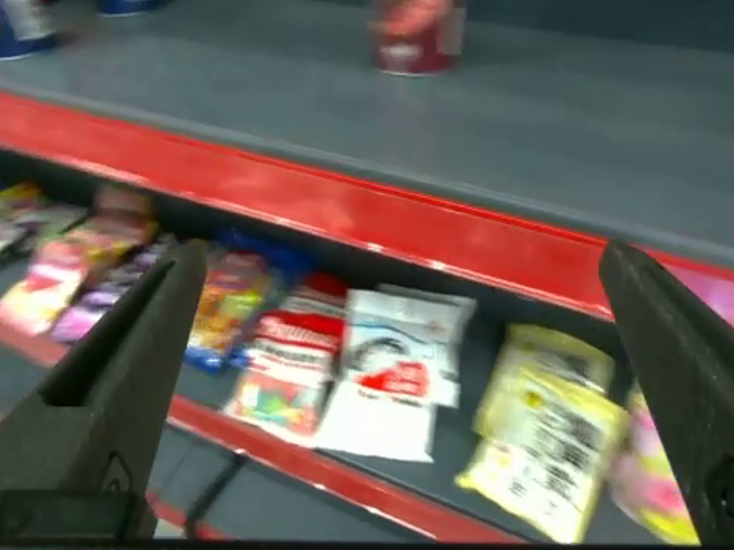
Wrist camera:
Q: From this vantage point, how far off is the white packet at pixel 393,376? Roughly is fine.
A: 65 centimetres
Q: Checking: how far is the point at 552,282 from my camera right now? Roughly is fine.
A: 28 centimetres
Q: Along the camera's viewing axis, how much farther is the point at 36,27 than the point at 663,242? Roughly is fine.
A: 18 centimetres
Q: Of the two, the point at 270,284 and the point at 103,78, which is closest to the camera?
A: The point at 103,78
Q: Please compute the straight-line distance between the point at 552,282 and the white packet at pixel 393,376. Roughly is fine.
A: 39 centimetres
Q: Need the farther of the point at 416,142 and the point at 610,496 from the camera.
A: The point at 610,496
